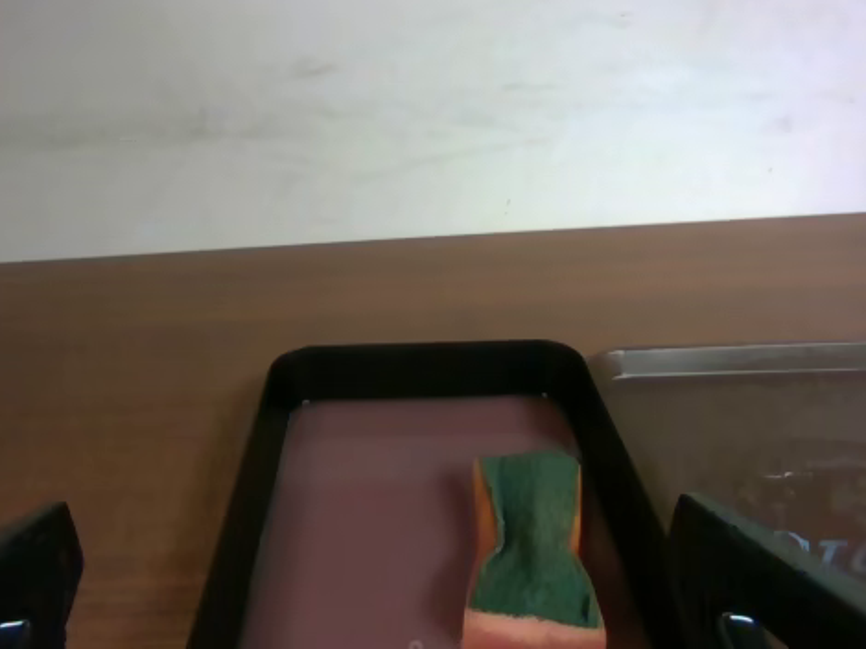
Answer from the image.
How much up-down offset separates the sponge from the TCP's approach line in the tool frame? -> That's 5.3 inches down, gripper frame.
distance camera the sponge -> It's roughly 9.2 inches from the lens.
Is the tool tip left of the sponge? -> Yes
